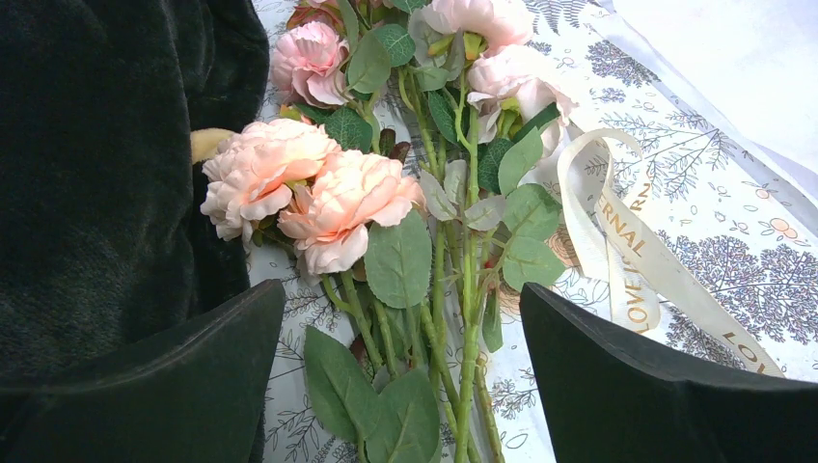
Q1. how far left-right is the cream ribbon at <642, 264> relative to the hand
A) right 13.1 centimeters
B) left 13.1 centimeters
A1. A

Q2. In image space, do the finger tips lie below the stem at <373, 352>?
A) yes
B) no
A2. B

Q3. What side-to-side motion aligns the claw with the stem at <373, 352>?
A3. left 1.5 centimeters

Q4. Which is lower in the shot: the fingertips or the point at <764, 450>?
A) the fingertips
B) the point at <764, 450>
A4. B

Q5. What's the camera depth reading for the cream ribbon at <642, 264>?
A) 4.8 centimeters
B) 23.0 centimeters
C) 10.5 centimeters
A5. B

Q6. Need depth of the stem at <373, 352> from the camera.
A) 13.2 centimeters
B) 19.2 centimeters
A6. B

